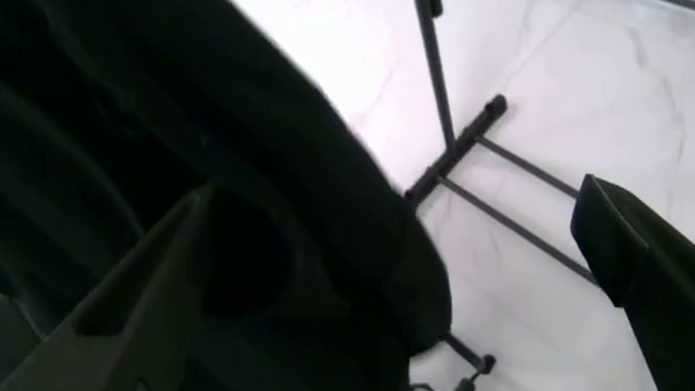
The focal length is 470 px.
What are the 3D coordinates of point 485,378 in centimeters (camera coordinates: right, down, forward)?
(27.8, 36.7, 92.1)

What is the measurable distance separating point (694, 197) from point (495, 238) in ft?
1.375

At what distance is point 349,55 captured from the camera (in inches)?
56.95

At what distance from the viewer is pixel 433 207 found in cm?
112.7

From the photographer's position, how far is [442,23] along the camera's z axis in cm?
138.9

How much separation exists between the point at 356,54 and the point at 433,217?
2.005ft

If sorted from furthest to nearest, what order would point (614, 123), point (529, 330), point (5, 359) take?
point (614, 123) > point (529, 330) > point (5, 359)

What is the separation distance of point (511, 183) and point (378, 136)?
375 millimetres

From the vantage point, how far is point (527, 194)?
1.070 metres

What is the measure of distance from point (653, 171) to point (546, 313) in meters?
0.404

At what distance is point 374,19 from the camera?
4.871 feet

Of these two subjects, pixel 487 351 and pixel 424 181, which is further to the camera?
pixel 424 181

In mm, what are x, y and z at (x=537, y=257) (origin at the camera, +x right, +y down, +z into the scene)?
(413, 133, 998)

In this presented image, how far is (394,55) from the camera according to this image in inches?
54.81

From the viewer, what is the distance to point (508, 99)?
1206 mm

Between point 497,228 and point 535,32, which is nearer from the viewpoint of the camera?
point 497,228

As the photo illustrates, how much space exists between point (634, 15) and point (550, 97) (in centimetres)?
33.4

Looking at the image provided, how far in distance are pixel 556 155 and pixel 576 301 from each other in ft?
1.157

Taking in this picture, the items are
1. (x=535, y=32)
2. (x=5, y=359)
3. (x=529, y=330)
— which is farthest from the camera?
(x=535, y=32)

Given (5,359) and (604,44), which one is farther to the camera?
(604,44)

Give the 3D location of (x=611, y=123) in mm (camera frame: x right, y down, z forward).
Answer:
(629, -171, 1088)

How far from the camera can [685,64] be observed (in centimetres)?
109.8

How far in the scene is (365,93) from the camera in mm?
1358
